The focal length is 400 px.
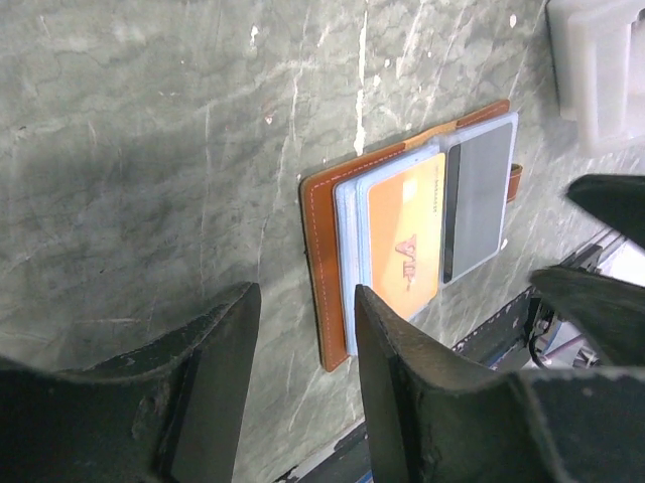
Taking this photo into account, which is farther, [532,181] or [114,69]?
[532,181]

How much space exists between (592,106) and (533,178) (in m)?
0.071

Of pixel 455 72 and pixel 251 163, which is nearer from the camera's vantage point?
pixel 251 163

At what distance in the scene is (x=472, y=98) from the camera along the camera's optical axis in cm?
21.0

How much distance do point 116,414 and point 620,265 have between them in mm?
826

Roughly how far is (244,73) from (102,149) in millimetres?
47

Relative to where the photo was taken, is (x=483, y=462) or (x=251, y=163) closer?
(x=483, y=462)

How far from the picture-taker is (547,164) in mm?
316

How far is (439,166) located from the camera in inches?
7.38

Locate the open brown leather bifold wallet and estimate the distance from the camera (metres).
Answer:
(320, 283), 0.170 metres

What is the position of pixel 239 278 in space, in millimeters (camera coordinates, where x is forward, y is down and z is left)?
(146, 13, 30)

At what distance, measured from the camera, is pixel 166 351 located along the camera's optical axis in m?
0.084

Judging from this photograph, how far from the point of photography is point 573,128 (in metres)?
0.328

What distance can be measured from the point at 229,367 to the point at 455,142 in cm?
15.0

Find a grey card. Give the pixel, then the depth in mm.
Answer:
(476, 206), 226 mm

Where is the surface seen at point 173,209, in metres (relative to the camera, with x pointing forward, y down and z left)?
(0.121, -0.011, 0.045)

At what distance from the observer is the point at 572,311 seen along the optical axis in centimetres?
14.1

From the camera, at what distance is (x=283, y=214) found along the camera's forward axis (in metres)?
0.150

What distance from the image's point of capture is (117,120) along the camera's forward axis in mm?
102

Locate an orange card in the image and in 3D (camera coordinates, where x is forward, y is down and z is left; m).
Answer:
(405, 236), at (0.186, -0.003, -0.040)
